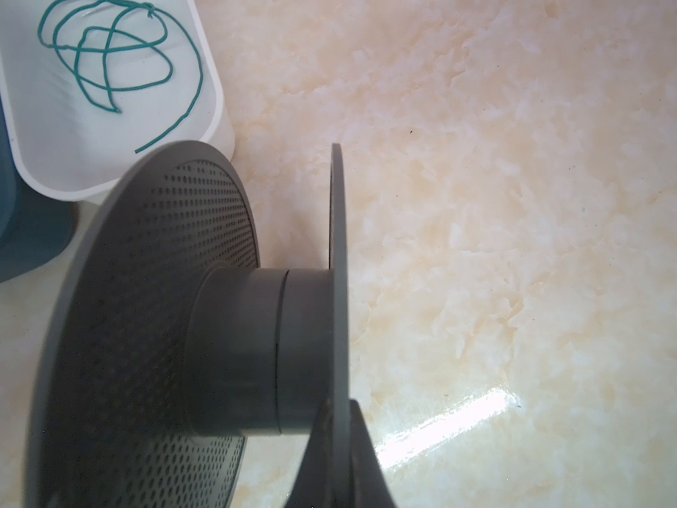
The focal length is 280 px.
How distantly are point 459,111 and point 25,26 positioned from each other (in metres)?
0.421

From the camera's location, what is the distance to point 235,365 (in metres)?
0.108

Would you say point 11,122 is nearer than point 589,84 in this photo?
Yes

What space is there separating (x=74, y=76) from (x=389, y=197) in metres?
0.344

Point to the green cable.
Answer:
(109, 57)

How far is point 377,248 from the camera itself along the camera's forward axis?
0.893 feet

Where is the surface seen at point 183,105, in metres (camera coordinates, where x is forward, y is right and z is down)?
(0.290, -0.159, -0.142)

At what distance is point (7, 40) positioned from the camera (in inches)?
9.43

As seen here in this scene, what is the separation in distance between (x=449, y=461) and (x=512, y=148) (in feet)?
0.925

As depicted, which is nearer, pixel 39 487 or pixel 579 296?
pixel 39 487

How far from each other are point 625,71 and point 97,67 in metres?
0.559

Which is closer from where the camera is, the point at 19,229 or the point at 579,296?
the point at 19,229

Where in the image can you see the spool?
[249,343]

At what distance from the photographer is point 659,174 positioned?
0.943ft

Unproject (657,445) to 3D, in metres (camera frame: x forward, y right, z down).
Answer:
(0.246, 0.275, 0.153)

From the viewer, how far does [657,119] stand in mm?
298

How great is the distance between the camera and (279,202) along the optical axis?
0.279 meters

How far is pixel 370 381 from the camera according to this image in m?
0.252

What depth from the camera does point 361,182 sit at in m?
0.283
